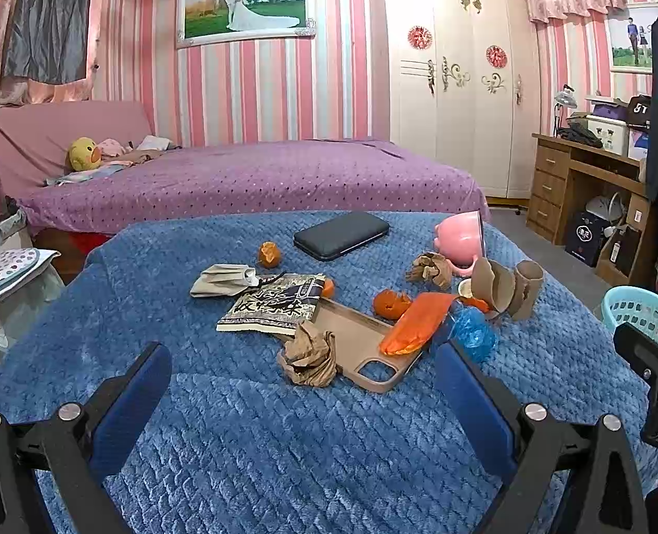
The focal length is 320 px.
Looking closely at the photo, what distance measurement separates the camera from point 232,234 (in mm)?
518

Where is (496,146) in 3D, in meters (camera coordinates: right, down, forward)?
(1.522, -1.052, 2.463)

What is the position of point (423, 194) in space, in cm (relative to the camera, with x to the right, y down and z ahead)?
(35.5, -26.8, 114.3)

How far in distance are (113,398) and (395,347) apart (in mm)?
238

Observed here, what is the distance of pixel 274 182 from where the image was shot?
1114 mm

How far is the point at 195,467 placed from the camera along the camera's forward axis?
17.2 cm

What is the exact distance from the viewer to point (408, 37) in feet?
6.61

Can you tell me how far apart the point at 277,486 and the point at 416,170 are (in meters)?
1.25

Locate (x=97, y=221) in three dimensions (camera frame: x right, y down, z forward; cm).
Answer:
(-93.4, -18.1, 105.2)

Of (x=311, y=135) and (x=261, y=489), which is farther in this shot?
(x=311, y=135)

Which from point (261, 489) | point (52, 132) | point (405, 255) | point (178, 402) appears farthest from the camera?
point (52, 132)

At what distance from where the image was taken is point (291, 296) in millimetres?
342

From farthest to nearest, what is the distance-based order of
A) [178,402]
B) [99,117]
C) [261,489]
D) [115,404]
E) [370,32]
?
[370,32], [99,117], [178,402], [261,489], [115,404]

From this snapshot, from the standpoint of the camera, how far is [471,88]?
2.23 meters

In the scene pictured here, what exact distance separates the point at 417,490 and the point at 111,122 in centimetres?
280.4

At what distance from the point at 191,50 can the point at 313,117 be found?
140.5cm

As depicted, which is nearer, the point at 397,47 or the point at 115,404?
the point at 115,404

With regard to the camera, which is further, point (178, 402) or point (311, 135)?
point (311, 135)

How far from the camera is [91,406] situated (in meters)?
0.06

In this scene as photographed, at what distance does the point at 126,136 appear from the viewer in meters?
2.15

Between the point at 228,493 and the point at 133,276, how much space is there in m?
0.34

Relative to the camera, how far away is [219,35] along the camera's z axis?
2.32 metres

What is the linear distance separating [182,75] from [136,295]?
3048 mm
